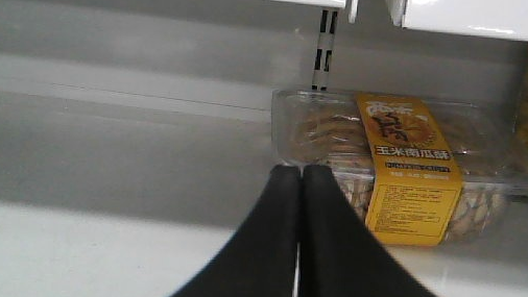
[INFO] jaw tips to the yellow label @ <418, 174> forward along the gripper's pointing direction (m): 0.264
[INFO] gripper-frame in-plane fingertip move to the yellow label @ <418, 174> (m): 0.098 to the right and 0.159 down
